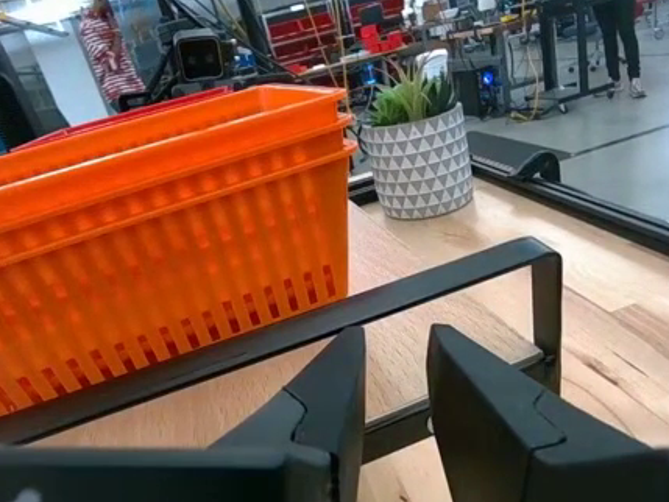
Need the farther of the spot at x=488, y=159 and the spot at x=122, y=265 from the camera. spot at x=488, y=159
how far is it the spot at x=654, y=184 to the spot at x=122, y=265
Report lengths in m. 2.885
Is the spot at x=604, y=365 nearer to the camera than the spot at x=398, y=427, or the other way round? spot at x=398, y=427
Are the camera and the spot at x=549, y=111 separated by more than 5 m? No.
